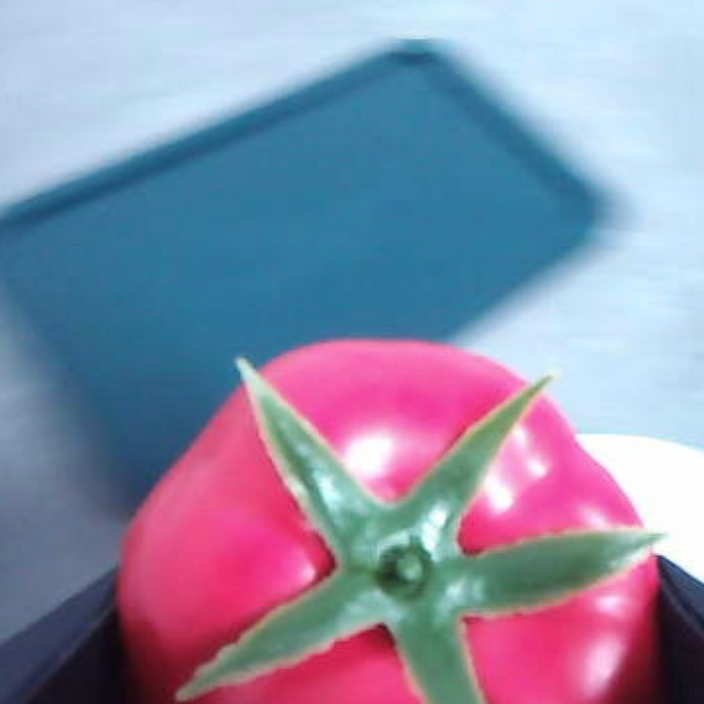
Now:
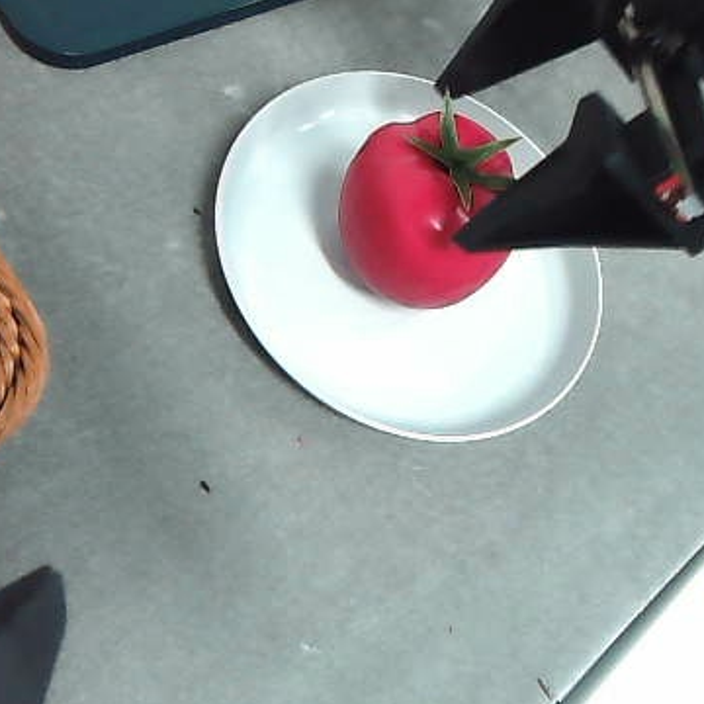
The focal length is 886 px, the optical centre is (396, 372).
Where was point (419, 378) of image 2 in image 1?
out of view
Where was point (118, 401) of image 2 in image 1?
out of view
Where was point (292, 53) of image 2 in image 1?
hidden
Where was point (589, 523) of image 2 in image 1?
out of view
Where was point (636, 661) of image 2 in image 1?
out of view
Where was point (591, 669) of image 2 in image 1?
out of view
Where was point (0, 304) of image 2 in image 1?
out of view
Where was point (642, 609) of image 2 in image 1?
out of view
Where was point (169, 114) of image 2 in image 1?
hidden
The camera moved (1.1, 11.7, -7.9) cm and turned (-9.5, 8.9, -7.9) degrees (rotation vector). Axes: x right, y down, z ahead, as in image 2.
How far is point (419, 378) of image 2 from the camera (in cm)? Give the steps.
Same point in image 1: out of view, so can't triangulate
Depth ≈ 39.4 cm
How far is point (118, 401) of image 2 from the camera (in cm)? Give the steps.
Same point in image 1: out of view, so can't triangulate
Depth ≈ 34.6 cm
